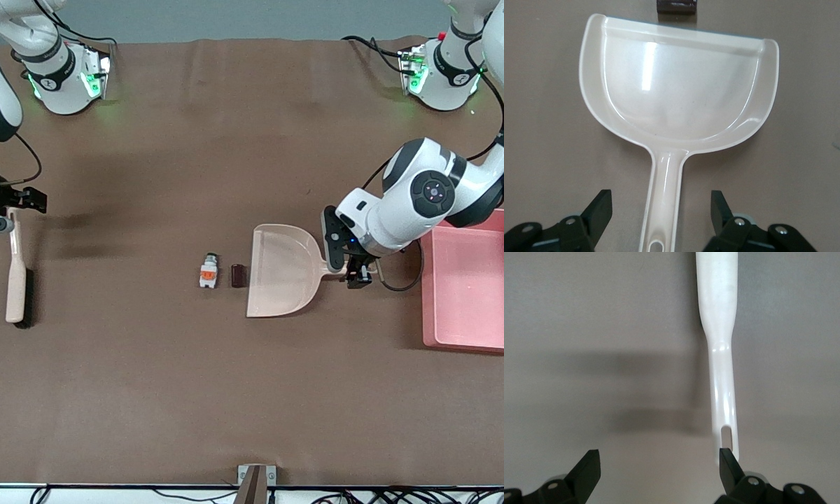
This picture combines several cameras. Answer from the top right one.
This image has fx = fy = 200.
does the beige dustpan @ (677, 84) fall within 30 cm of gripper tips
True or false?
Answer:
true
